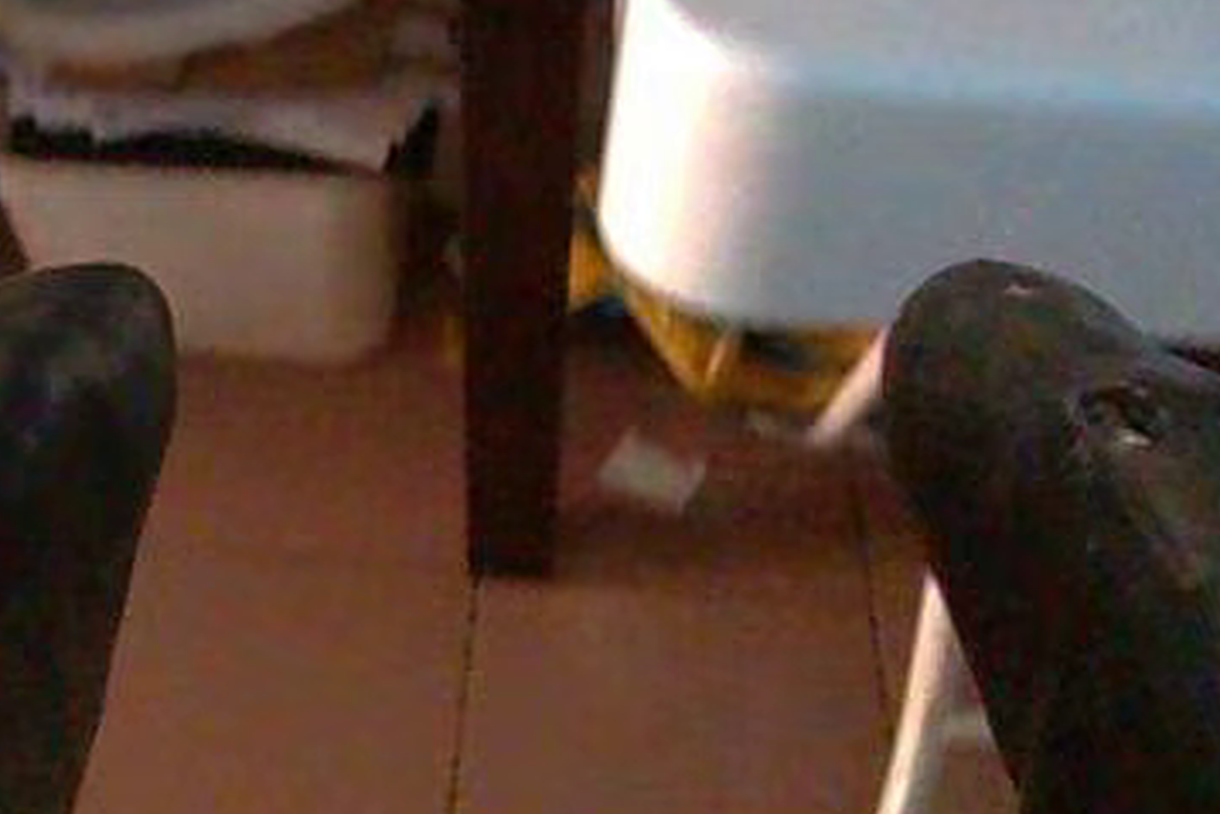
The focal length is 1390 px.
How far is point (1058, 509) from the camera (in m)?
0.07
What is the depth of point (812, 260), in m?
0.19
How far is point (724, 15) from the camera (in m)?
0.18
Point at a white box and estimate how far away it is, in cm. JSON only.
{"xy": [277, 263], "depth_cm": 102.9}
